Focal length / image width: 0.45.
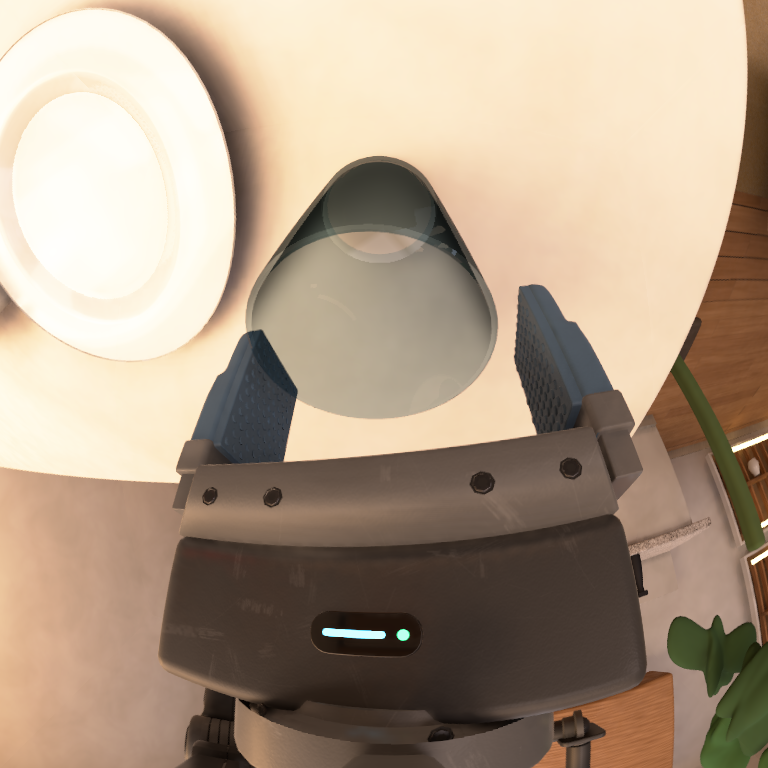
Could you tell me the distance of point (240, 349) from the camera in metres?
0.12

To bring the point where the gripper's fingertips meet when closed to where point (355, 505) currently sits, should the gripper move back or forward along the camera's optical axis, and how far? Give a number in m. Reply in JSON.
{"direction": "back", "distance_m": 0.067}

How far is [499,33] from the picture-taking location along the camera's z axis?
0.09m

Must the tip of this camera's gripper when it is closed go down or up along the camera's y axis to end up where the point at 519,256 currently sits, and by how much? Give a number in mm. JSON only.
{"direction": "up", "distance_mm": 61}

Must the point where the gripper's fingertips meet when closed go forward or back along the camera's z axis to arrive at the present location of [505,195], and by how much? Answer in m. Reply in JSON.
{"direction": "forward", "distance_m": 0.027}

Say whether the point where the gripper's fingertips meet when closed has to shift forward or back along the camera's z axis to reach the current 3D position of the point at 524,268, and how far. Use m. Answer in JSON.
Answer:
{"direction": "forward", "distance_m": 0.061}

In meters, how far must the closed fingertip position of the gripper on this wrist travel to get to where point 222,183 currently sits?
0.12

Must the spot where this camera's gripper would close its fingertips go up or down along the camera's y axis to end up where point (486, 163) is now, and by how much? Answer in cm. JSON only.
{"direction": "up", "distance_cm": 9.8}

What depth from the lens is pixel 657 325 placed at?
0.22m

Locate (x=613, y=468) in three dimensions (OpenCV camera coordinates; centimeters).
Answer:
(5.0, 1.8, 6.1)

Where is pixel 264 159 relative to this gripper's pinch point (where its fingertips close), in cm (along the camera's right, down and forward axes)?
(-6.6, -10.1, 1.3)

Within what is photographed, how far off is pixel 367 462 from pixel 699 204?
26.1 centimetres

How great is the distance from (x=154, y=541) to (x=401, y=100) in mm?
2650

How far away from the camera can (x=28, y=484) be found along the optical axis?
1.01 metres

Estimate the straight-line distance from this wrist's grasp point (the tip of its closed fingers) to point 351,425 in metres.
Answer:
0.20

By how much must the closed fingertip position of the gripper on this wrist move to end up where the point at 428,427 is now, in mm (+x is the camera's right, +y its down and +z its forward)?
(39, 57, 192)

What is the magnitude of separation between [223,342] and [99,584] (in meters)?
2.23

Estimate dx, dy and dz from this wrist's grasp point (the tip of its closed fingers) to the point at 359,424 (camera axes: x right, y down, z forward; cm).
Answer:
(-2.7, 5.4, 18.9)

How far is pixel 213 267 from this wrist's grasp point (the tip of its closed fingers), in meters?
0.12

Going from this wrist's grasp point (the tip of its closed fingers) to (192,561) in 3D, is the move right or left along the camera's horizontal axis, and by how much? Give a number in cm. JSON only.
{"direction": "left", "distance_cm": 4.5}
